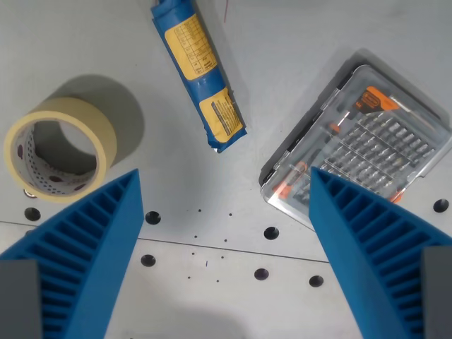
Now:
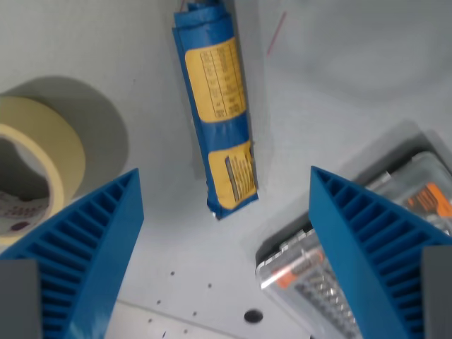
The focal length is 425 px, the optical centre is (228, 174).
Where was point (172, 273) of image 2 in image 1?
[199, 210]
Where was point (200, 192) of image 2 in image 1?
[204, 139]
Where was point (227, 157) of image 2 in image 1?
[212, 102]
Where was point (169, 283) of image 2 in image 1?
[199, 219]
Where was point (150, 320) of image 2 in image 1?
[193, 253]
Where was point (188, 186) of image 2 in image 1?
[194, 137]
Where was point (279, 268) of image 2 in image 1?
[277, 185]
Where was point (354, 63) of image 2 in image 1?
[288, 12]
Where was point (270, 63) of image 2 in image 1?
[227, 27]
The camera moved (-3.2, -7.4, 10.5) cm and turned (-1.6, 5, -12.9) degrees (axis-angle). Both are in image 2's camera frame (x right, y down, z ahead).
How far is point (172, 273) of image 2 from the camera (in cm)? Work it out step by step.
Match in image 1: (199, 210)
Lens distortion: small
Without the rotation = (199, 210) rotated by (1.6, -5, 12.9) degrees = (156, 187)
Shift in y = 187 - 273 = -86 px
Pixels from centre = 187 - 174 = 13 px
Depth = (focal length × move down - pixels from centre × move ahead) / shift = (425 × (-7.4) - 13 × 10.5) / (-86) = (-3145 - 136.5) / (-86) = -3281.5 / (-86) = 38.2 cm
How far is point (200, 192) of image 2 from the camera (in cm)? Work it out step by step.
Match in image 1: (204, 139)
Lens distortion: small
Without the rotation = (204, 139) rotated by (1.6, -5, 12.9) degrees = (177, 118)
Shift in y = 118 - 192 = -74 px
Pixels from centre = 118 - 174 = -56 px
Depth = (focal length × move down - pixels from centre × move ahead) / shift = (425 × (-7.4) - (-56) × 10.5) / (-74) = (-3145 - (-588)) / (-74) = -2557 / (-74) = 34.6 cm
